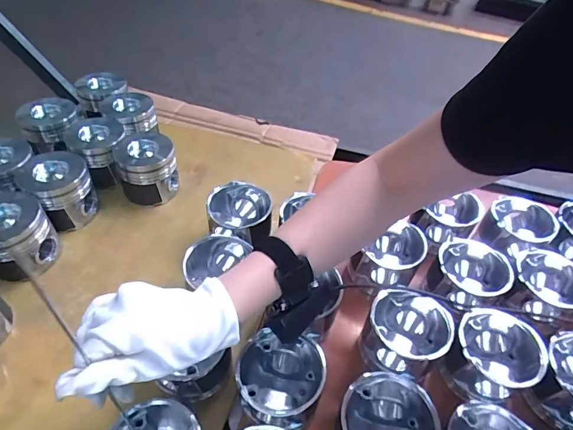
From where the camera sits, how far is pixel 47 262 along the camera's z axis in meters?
0.56

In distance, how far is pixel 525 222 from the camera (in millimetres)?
616

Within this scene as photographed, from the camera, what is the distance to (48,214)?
0.57m

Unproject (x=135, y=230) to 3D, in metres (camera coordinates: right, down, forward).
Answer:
(-0.244, 0.024, 0.640)

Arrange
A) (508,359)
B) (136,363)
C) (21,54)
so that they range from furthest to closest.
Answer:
(21,54) → (508,359) → (136,363)

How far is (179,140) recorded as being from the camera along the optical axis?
2.593ft

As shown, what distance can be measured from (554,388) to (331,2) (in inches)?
103.63

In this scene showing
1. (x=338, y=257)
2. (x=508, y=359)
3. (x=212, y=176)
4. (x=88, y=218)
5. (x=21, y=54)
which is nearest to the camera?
(x=338, y=257)

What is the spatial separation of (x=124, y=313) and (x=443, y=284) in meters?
0.39

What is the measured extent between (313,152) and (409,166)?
425mm

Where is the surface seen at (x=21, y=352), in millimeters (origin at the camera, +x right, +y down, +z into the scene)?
(-327, 169, 488)

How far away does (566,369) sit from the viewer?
47.7 cm

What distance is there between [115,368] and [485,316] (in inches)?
15.94

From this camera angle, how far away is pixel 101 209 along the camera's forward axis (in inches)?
25.34

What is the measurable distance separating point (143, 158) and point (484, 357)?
55.1 cm

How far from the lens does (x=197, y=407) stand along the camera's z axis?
1.479ft

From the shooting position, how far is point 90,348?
0.29 metres

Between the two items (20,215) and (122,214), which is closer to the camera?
(20,215)

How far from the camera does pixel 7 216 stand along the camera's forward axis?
0.53 meters

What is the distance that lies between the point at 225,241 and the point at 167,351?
0.23m

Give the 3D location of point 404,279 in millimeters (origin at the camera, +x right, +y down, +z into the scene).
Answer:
(159, 86, 532)

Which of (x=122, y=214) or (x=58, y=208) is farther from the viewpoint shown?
(x=122, y=214)

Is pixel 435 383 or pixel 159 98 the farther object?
pixel 159 98
